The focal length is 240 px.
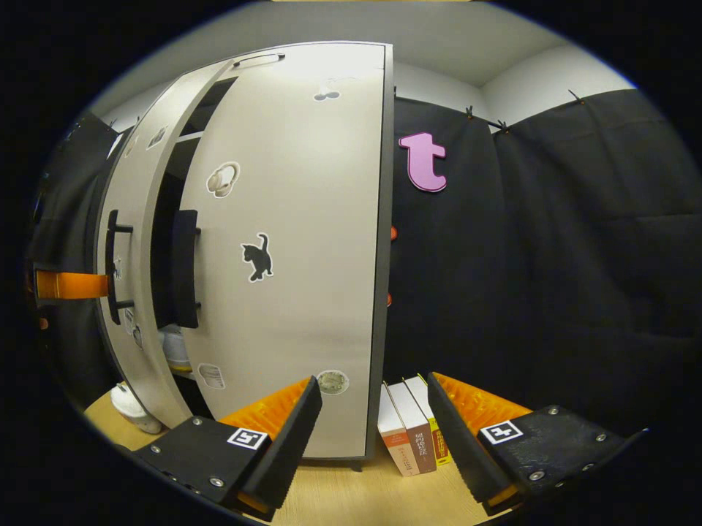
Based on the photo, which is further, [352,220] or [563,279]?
[563,279]

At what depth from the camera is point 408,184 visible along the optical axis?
70.0cm

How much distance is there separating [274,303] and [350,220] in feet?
0.45

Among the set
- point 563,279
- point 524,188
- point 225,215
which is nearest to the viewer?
point 225,215

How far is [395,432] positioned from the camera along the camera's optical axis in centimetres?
26.4

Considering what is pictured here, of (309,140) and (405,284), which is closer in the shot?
(309,140)

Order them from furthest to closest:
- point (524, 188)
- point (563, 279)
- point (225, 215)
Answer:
point (524, 188) > point (563, 279) > point (225, 215)

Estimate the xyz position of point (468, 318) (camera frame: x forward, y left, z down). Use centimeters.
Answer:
(70.2, -39.9, 21.7)

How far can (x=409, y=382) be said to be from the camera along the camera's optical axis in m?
0.41

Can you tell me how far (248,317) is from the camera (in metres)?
0.25

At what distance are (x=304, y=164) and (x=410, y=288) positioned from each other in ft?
1.80

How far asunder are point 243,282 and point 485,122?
45.99 inches

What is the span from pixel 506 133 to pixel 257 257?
44.72 inches

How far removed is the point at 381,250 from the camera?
0.26 m

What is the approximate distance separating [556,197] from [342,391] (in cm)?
89.1

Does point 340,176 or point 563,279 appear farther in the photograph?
point 563,279

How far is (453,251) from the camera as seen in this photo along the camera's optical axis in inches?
27.79

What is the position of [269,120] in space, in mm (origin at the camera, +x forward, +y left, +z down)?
(237, 111, -212)

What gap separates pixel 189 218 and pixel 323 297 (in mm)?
181

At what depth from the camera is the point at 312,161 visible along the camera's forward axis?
9.78 inches

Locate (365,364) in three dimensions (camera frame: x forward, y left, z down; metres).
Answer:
(0.268, -0.017, 0.145)

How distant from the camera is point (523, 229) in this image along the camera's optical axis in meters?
0.68

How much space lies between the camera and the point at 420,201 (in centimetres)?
70.2
